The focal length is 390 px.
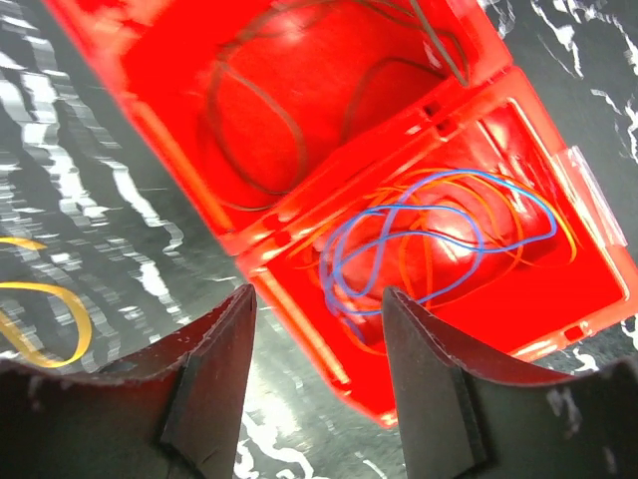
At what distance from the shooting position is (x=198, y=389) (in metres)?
0.081

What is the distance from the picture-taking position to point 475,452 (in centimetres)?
6.3

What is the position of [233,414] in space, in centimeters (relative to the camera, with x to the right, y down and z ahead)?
(-2.6, 4.9, 11.2)

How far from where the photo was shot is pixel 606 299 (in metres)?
0.173

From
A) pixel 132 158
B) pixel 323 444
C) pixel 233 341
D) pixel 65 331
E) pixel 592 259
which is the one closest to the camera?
pixel 233 341

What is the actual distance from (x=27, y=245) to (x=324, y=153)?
0.871 feet

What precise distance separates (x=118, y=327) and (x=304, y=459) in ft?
0.632

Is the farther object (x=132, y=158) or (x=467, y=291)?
(x=132, y=158)

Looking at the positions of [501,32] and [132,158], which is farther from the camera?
[132,158]

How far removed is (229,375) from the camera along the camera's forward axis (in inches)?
4.16

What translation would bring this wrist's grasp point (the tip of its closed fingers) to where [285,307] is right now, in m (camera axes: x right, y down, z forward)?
(-0.021, 0.020, 0.094)

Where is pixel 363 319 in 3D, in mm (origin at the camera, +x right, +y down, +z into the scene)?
(29, 54, 276)

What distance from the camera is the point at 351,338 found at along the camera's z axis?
27.0 cm

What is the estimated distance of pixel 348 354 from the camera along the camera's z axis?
0.258 meters

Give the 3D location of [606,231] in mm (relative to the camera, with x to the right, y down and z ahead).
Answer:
(116, -5, 158)

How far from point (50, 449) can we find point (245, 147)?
0.237 meters

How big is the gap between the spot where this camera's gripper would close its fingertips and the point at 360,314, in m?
0.132

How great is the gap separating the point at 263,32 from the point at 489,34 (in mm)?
143

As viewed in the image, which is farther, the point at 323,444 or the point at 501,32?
the point at 323,444

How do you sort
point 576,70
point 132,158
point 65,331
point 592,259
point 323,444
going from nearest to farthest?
1. point 592,259
2. point 576,70
3. point 132,158
4. point 323,444
5. point 65,331

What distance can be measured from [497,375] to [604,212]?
0.127m

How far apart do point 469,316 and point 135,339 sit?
0.266 meters

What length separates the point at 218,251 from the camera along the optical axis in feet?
0.954

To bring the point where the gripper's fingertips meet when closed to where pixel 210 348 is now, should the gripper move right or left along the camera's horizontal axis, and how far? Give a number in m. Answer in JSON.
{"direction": "left", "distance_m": 0.024}

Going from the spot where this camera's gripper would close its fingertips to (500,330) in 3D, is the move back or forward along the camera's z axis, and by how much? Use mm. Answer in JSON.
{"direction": "forward", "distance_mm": 56}

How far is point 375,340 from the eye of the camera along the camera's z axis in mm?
280

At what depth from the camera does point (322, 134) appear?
0.250 metres
